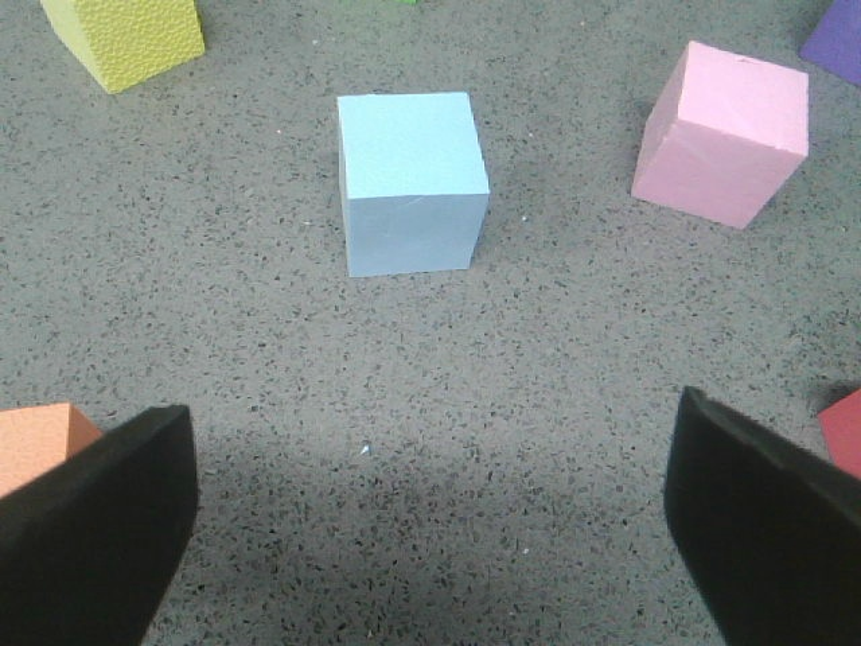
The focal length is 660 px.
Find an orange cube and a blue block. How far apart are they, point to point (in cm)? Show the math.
Orange cube: at (41, 436), depth ≈ 20.7 cm
Blue block: at (413, 175), depth ≈ 27.7 cm
Offset across the image ≈ 14.8 cm
Depth offset = 27.7 − 20.7 = 7.0 cm
Straight-line distance = √(offset across the image² + depth offset²) = √(14.8² + 7.0²) = 16.4 cm
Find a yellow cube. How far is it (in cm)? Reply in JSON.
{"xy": [127, 41], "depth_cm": 34.6}
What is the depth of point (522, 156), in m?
0.37
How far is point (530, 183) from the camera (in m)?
0.36
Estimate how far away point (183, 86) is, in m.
0.37
